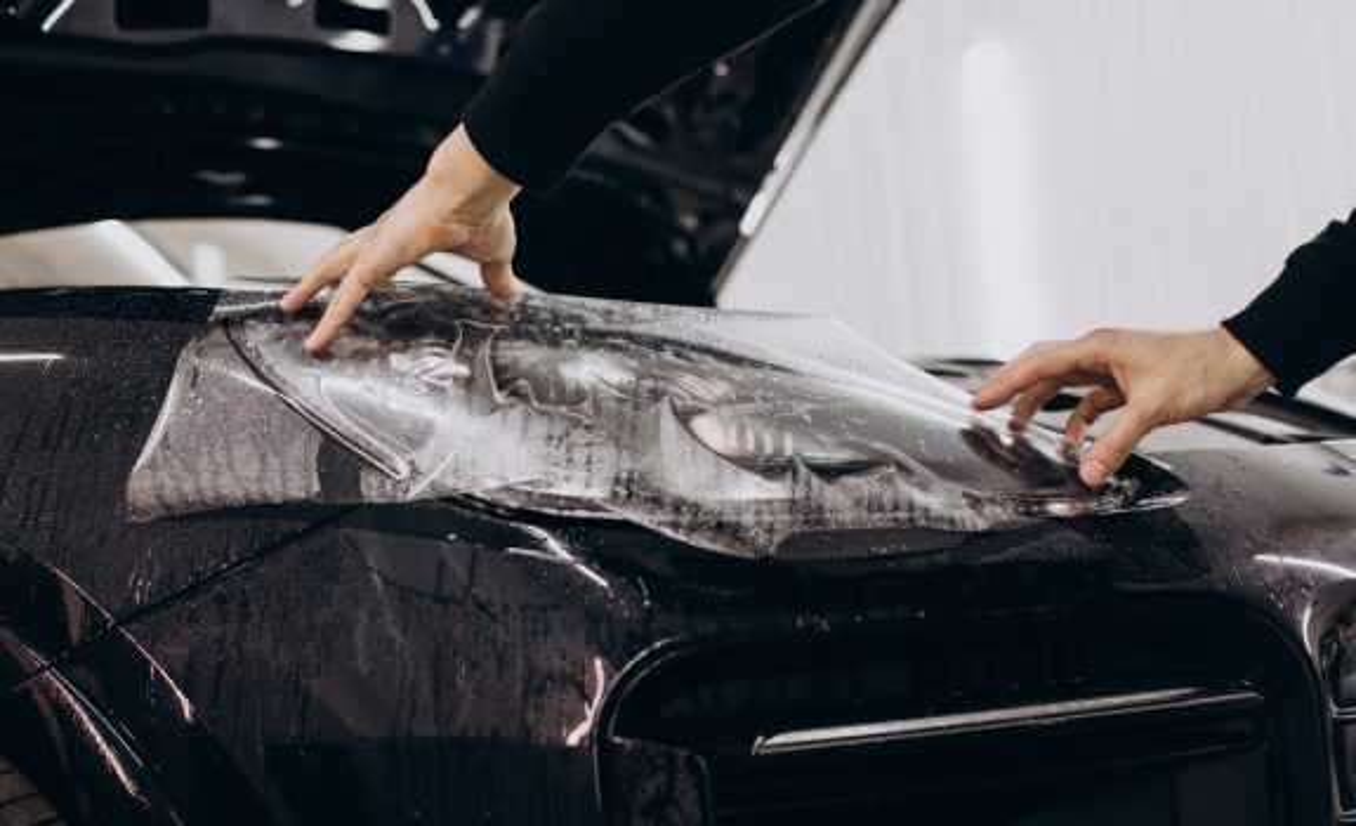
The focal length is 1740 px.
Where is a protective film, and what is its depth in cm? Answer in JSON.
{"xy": [602, 421], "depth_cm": 108.0}
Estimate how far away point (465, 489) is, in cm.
103.3
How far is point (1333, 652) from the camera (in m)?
1.134
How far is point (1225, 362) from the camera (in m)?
1.271
